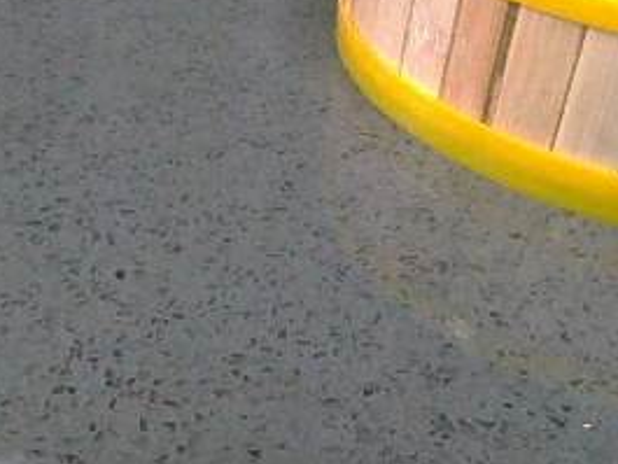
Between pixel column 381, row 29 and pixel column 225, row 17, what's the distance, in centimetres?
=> around 7.6 cm
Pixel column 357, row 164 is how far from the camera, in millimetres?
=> around 266 mm
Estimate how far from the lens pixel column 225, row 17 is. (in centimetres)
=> around 33.7 cm
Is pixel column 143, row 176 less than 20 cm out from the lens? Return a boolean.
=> false
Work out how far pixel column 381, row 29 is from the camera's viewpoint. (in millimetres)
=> around 284 mm
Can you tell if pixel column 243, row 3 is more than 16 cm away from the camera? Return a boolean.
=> true
